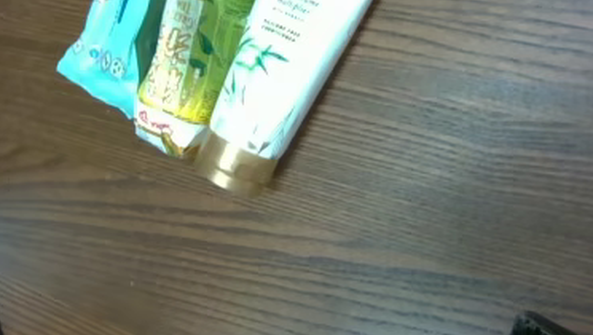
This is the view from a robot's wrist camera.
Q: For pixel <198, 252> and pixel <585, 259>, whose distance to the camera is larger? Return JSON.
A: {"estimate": "pixel <198, 252>"}
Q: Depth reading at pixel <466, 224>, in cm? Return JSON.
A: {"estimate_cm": 30.3}
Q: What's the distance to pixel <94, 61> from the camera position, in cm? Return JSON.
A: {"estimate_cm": 33.9}
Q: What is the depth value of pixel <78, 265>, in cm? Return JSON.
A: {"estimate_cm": 41.2}
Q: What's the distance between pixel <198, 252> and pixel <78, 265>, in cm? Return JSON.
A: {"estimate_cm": 11.7}
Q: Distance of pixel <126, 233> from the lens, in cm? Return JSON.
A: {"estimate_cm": 39.2}
